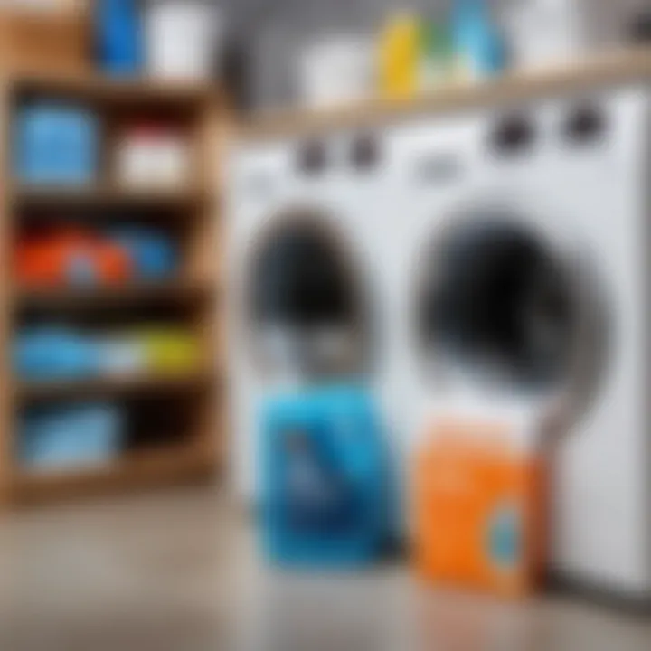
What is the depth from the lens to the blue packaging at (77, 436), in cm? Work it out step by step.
Edges: (18, 439), (124, 431)
Real size across the view ≈ 21.7 cm
Size in pixels = √((124 - 18)² + (439 - 431)²) = 106 px
Focal length ≈ 1300 px
Distance from the camera = focal length · real size / size in pixels = 1300 · 21.7 / 106 = 266.1 cm
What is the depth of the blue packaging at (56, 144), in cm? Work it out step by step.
Edges: (13, 144), (98, 144)
Real size across the view ≈ 17.5 cm
Size in pixels = 98 - 13 = 85 px
Distance from the camera = focal length · real size / size in pixels = 1300 · 17.5 / 85 = 267.6 cm
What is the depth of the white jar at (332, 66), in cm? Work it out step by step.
Edges: (297, 70), (375, 70)
Real size across the view ≈ 14.8 cm
Size in pixels = 375 - 297 = 78 px
Distance from the camera = focal length · real size / size in pixels = 1300 · 14.8 / 78 = 246.7 cm
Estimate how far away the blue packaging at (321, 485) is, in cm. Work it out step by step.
Edges: (329, 385), (329, 563)
Real size across the view ≈ 28.9 cm
Size in pixels = 563 - 385 = 178 px
Distance from the camera = focal length · real size / size in pixels = 1300 · 28.9 / 178 = 211.1 cm
